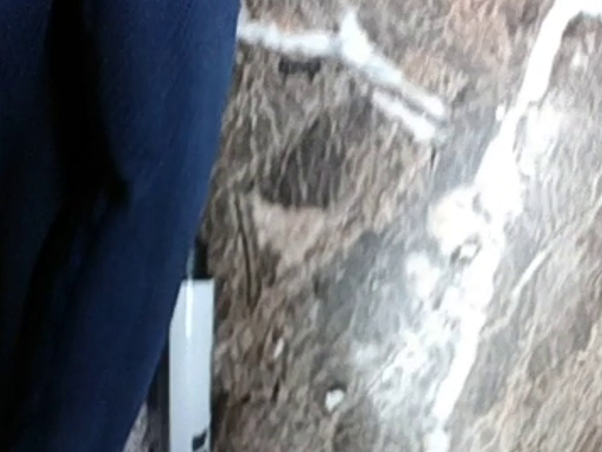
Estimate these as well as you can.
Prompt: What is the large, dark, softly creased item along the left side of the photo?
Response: It appears to be an item made of navy blue fabric, though its exact type is unclear.

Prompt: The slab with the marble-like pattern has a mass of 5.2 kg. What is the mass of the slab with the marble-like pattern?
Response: 5.2 kg

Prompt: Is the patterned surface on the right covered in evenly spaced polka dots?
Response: No, the surface has an irregular, marble-like pattern of veins and mottling rather than polka dots.

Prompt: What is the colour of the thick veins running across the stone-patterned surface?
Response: White

Prompt: quick q: the spot at (416,432) under 0.068 m from the cam? (yes/no)
Response: No

Prompt: I'm wondering how far the spot near (190,446) is from the spot at (29,298). Give it in meters.
Response: 0.044 m

